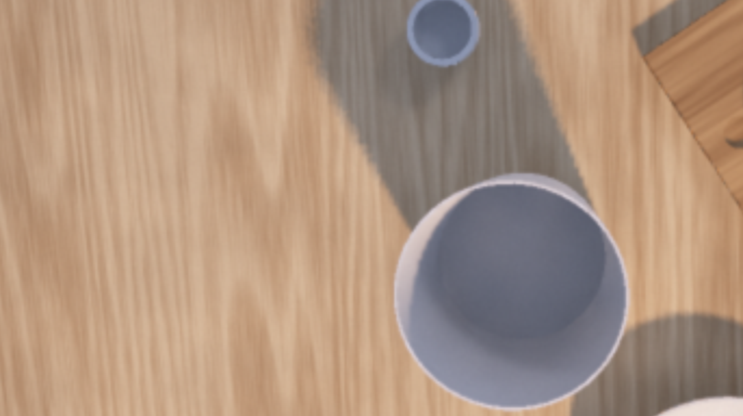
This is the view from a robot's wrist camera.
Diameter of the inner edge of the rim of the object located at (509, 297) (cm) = 8.4
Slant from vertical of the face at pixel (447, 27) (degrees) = 90
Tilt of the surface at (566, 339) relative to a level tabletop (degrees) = 86
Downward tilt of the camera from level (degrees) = 77
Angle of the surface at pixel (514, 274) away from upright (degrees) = 90
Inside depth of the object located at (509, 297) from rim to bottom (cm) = 8.9
